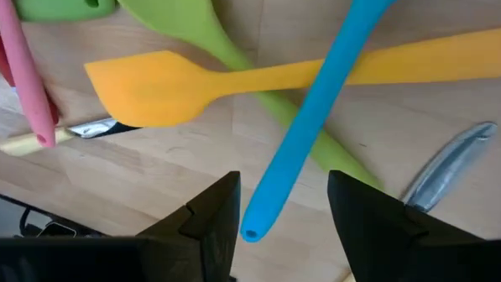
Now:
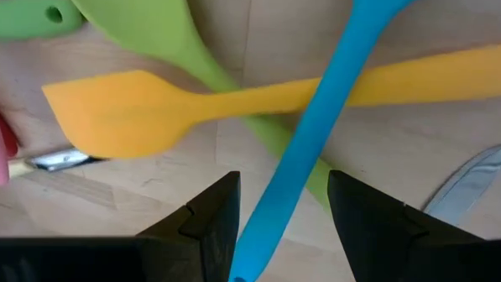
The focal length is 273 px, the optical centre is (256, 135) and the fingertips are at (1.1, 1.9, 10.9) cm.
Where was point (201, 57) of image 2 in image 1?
[220, 39]
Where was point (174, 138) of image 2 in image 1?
[195, 111]
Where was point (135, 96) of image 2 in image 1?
[162, 73]
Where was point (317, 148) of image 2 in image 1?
[319, 124]
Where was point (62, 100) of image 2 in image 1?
[101, 76]
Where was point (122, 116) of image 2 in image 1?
[152, 91]
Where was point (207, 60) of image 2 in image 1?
[225, 41]
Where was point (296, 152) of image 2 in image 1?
[300, 127]
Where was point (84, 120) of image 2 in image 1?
[121, 93]
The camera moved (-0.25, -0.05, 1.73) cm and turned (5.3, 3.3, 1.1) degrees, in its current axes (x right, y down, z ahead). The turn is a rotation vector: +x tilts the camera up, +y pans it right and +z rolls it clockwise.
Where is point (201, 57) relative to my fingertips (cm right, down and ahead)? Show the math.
Same point in image 1: (220, 39)
Lens distortion: small
Without the rotation = (220, 39) rotated by (-5.3, -3.3, -1.1) degrees = (204, 67)
Disparity in y = 67 - 57 = 10 px
Pixels from centre = 67 - 135 = -68 px
Depth = (focal length * move down - pixels from centre * move ahead) / disparity = (273 * (-0.05) - (-68) * 1.73) / 10 = (-13.65 - (-117.64)) / 10 = 103.99 / 10 = 10.4 cm
Right of the camera = (x - centre x) * depth / focal length = (201 - 256) * 10.4 / 273 = -2.1 cm
Down from the camera = (y - centre y) * depth / focal length = (57 - 135) * 10.4 / 273 = -3.0 cm
Offset = (right, down, depth) - fingertips = (-2.1, -3.0, 10.4) - (1.1, 1.9, 10.9) = (-3.2, -4.9, -0.5) cm
Would closing now pinch that exact spot? no
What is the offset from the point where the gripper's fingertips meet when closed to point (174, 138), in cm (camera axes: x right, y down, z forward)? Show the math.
Same point in image 1: (195, 111)
Lens distortion: small
Without the rotation = (195, 111) rotated by (-5.3, -3.3, -1.1) degrees = (178, 137)
Disparity in x = 178 - 174 = 4 px, too small to triangulate
Depth ≈ 12.3 cm
Right of the camera = (x - centre x) * depth / focal length = (174 - 256) * 12.3 / 273 = -3.7 cm
Down from the camera = (y - centre y) * depth / focal length = (138 - 135) * 12.3 / 273 = 0.1 cm
Offset = (right, down, depth) - fingertips = (-3.7, 0.1, 12.3) - (1.1, 1.9, 10.9) = (-4.8, -1.8, 1.4) cm
Would closing now pinch that exact spot? no
